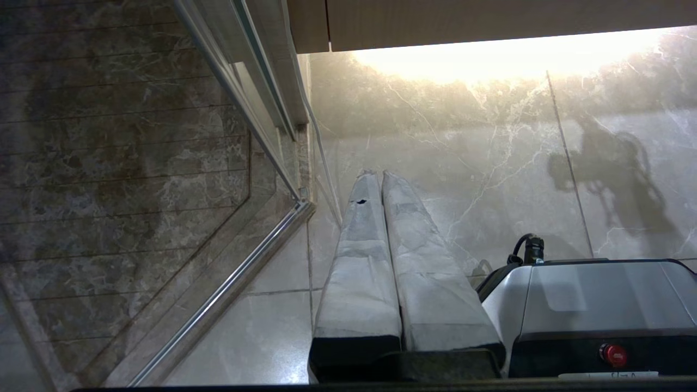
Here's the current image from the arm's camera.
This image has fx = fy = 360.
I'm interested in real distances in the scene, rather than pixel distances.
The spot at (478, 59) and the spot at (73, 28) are 90.7 cm apart.
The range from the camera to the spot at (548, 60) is 81.3 cm.
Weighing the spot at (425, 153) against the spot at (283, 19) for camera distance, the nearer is the spot at (283, 19).
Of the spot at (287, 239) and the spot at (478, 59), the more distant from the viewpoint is the spot at (478, 59).
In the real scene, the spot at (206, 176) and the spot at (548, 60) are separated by 80.8 cm, point to point.
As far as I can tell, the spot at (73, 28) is 78.2 cm from the camera.
